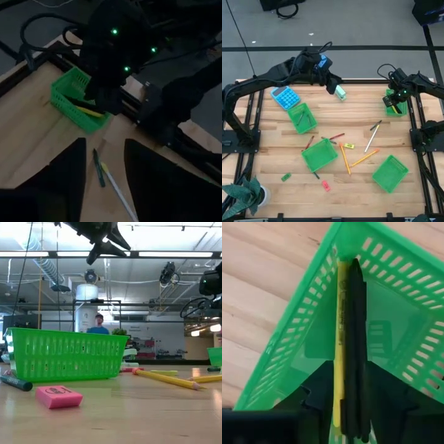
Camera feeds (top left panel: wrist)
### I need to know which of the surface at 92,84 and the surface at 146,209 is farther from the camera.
The surface at 92,84

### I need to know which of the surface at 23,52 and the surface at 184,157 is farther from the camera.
The surface at 184,157

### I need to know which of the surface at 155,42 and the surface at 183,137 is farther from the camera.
The surface at 183,137

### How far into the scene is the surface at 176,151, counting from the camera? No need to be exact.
0.64 meters

